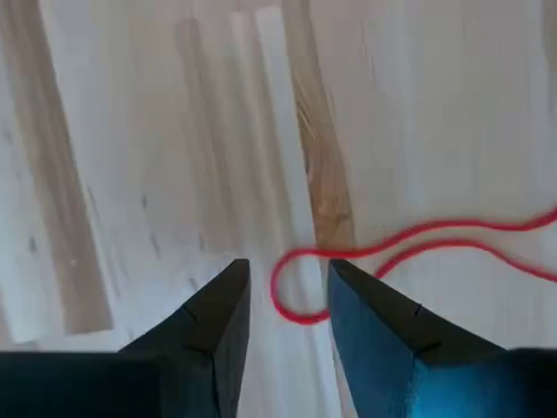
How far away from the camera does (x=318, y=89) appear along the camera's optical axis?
14.1 cm

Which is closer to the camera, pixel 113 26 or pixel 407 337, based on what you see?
pixel 407 337

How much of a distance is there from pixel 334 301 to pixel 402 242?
0.211 feet

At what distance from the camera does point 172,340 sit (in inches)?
2.34

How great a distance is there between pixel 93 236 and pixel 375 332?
0.118m

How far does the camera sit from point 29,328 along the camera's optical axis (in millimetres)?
150

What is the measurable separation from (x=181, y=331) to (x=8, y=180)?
0.403ft

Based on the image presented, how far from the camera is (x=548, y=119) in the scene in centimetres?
14.7

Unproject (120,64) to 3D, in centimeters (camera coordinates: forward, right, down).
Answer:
(13.7, -5.9, -5.4)

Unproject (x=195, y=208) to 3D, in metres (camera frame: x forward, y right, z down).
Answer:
(0.146, -0.033, 0.000)

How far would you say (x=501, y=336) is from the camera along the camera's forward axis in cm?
15.9

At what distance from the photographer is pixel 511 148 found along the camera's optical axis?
0.148 metres

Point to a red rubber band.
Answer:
[442,237]

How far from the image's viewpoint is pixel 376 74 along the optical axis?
141mm

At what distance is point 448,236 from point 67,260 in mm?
152

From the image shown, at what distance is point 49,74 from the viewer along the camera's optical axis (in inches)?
5.36

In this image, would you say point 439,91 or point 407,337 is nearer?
point 407,337
